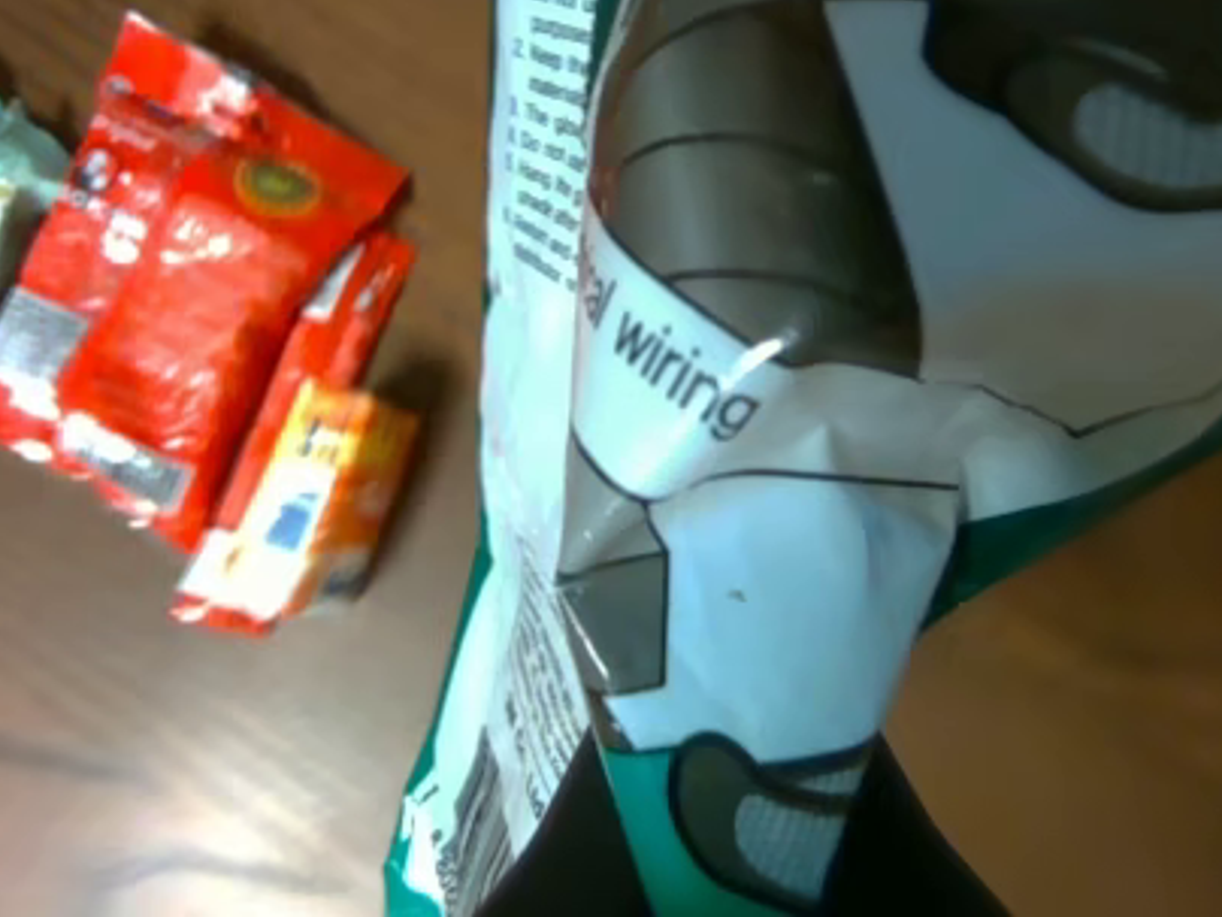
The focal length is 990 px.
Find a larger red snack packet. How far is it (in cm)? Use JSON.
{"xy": [282, 189], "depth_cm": 35.5}
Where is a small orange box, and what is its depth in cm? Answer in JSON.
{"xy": [282, 567], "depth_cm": 30.8}
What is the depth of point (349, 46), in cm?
39.3
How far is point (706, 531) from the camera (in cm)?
6.3
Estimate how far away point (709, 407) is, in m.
0.062
